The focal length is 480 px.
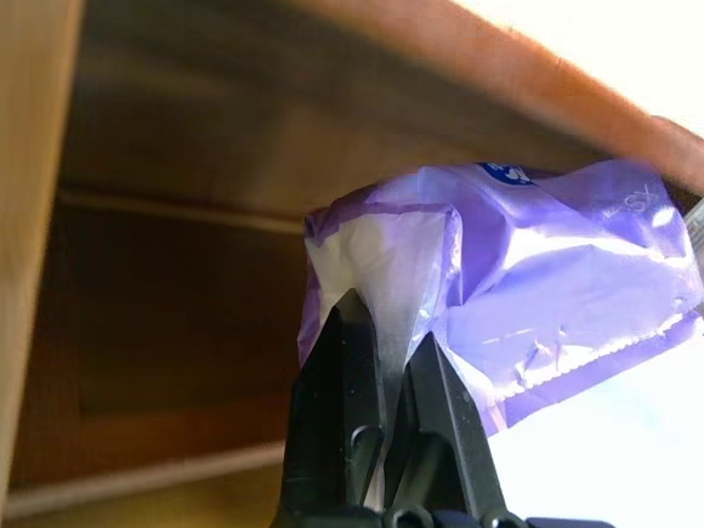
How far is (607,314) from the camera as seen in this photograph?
0.460 feet

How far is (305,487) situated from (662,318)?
133mm

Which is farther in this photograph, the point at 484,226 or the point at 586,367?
the point at 586,367

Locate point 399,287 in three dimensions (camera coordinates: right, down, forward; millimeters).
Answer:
(9, 4, 88)

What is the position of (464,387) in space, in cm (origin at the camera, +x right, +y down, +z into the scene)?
(1.9, 2.1, 8.1)

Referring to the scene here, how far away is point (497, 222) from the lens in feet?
0.356

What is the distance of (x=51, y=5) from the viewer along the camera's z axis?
5.4 centimetres

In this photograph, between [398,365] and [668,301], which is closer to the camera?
[398,365]

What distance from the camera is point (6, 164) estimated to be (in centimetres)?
5.9

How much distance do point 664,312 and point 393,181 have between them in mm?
97

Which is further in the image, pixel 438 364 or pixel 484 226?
pixel 484 226

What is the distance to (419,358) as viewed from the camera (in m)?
0.083

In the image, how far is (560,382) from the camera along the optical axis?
13.9 centimetres

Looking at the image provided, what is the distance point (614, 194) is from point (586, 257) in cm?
3.3

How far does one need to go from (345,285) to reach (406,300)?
0.020 m

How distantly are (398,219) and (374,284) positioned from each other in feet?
0.046

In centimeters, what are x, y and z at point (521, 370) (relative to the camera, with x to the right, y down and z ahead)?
(4.5, 2.9, 12.9)

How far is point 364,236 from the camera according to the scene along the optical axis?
9.9 centimetres

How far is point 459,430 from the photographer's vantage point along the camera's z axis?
0.241ft

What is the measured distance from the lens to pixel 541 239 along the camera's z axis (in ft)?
0.372

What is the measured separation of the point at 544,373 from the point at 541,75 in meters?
0.080

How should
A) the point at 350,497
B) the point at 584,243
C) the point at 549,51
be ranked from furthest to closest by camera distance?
the point at 584,243
the point at 549,51
the point at 350,497

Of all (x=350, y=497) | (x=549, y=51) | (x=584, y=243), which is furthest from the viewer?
(x=584, y=243)
